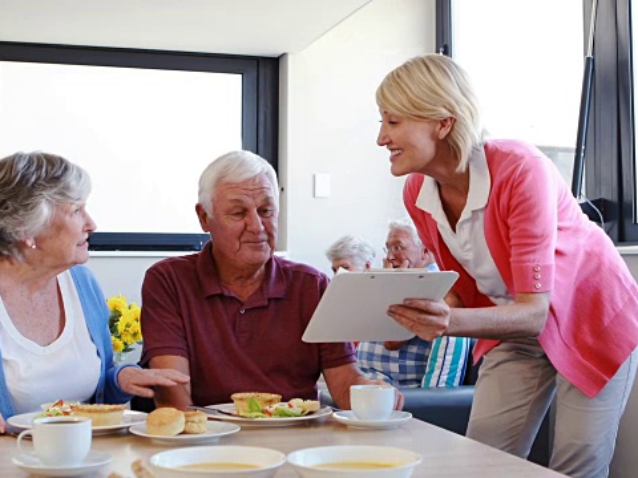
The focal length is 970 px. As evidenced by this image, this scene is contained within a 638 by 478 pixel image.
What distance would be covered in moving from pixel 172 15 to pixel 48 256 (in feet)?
6.67

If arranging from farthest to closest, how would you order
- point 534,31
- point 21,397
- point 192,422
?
point 534,31 > point 21,397 > point 192,422

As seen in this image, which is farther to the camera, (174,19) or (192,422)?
(174,19)

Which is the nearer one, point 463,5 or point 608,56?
point 608,56

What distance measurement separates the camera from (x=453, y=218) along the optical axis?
2.17 metres

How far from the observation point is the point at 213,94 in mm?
4687

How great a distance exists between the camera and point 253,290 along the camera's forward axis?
2138 mm

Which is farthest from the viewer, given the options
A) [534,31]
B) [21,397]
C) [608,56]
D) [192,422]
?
[534,31]

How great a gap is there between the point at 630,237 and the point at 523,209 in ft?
4.91

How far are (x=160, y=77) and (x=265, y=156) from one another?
24.6 inches

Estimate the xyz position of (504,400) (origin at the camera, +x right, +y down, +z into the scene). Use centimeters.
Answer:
(41, 36, 217)

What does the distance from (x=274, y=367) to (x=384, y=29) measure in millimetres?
3002

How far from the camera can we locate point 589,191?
3.51m

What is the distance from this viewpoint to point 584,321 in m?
2.07

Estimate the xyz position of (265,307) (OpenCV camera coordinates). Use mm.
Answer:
(-117, 149, 2110)

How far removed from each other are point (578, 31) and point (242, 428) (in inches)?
99.0

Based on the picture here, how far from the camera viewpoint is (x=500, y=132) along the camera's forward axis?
433 cm

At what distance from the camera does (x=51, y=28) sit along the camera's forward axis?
13.3 feet

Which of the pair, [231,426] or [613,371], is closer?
[231,426]

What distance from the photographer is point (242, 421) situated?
1683 millimetres

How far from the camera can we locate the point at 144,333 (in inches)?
80.9

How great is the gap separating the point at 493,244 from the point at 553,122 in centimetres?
200

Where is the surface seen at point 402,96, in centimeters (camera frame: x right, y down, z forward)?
(17, -30, 204)
